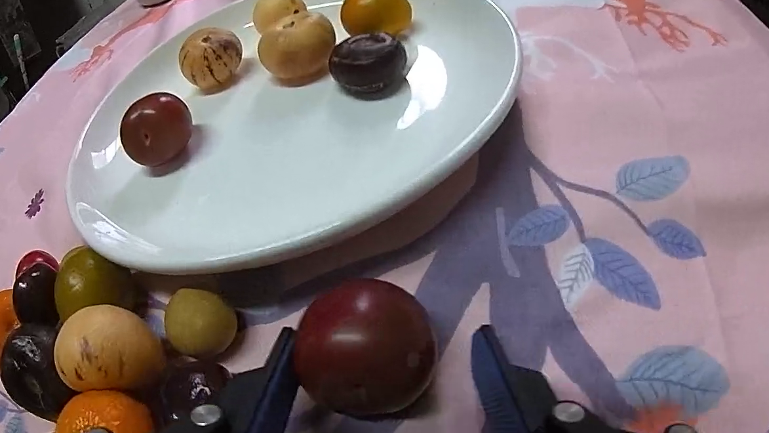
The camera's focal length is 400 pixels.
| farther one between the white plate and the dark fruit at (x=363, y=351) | The white plate |
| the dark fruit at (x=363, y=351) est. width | 4 cm |
